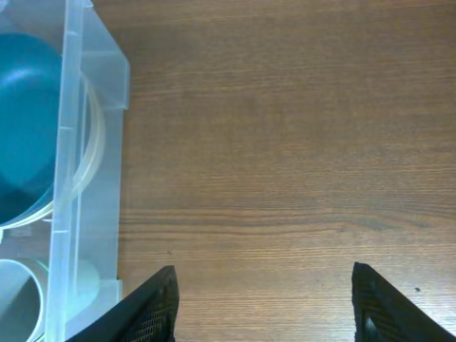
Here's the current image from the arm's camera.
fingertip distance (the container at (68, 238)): 0.20 meters
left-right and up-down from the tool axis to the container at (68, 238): left 0.14 meters, down 0.07 meters
